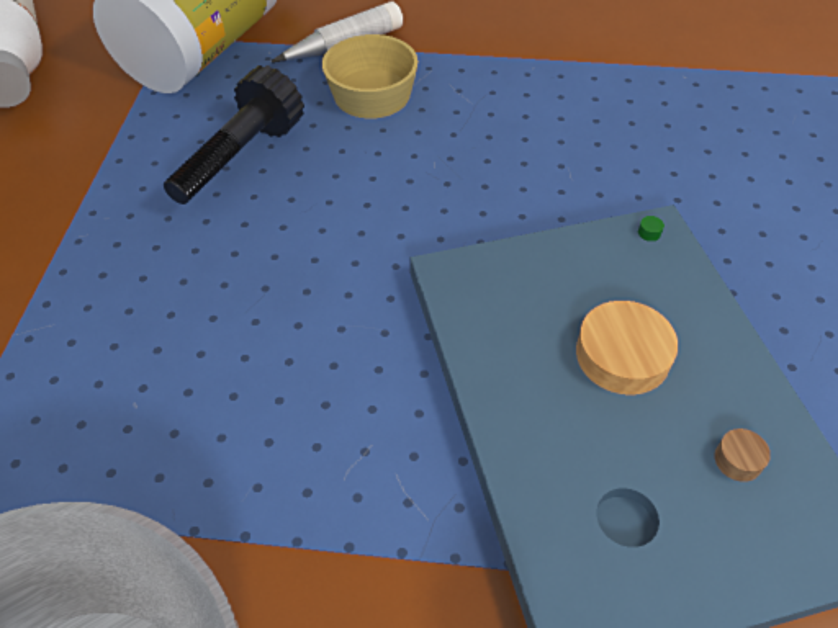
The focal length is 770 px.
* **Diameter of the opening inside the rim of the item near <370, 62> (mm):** 52
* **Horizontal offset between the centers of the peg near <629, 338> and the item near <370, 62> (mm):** 238
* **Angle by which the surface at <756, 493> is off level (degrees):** 0
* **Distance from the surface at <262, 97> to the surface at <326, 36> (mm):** 84
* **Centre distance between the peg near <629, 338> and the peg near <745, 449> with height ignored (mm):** 64
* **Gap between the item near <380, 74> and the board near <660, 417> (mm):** 120
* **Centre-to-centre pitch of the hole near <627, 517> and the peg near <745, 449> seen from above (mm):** 54
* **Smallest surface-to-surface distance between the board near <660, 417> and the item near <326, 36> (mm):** 188
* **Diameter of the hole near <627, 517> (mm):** 24
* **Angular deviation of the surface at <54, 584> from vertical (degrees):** 33
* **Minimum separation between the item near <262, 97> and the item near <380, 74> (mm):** 22
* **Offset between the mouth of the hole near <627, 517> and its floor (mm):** 8
